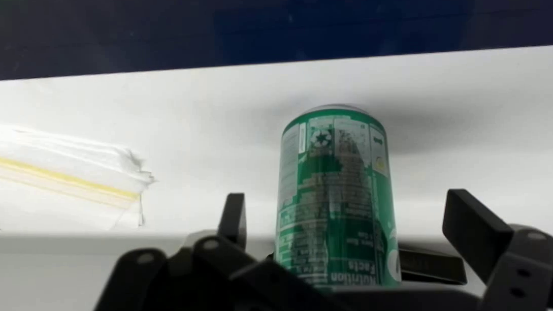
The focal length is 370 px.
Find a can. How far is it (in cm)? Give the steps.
Position in the image: (335, 188)
Opposite edges: (278, 199), (392, 194)
Span in pixels = √((392 − 278)² + (199 − 194)²) = 114 px
Physical span ≈ 5.4 cm
Depth = focal length × physical span ÷ span in pixels = 370 × 5.4 ÷ 114 = 17.5 cm
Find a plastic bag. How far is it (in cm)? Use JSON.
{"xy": [38, 173], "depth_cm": 29.1}
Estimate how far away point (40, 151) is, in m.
0.260
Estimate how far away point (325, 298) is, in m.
0.084
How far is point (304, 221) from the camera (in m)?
0.163
